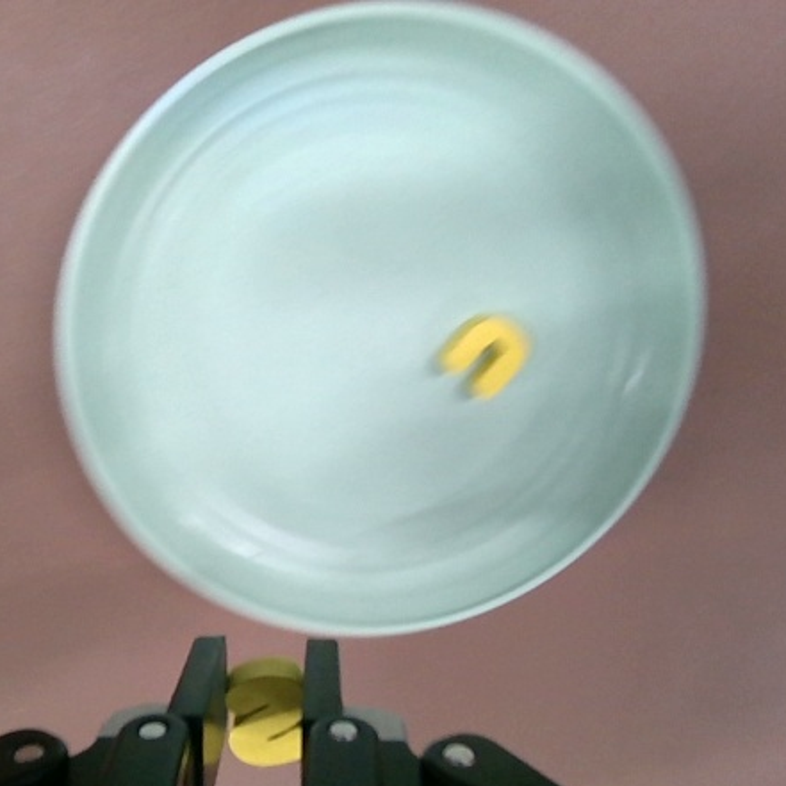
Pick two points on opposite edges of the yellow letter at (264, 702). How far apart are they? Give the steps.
Real span ~ 2.5 cm
Endpoints: (264, 658), (264, 767)
Apparent span = 767 - 658 = 109 px
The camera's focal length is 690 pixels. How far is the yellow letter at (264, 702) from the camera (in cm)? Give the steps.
Depth = focal length * real span / apparent span = 690 * 2.5 / 109 = 15.8 cm
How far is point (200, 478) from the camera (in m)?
0.243
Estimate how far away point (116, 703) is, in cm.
28.8
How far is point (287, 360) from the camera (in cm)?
23.3
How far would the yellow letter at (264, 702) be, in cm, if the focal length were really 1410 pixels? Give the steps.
Depth = focal length * real span / apparent span = 1410 * 2.5 / 109 = 32.3 cm
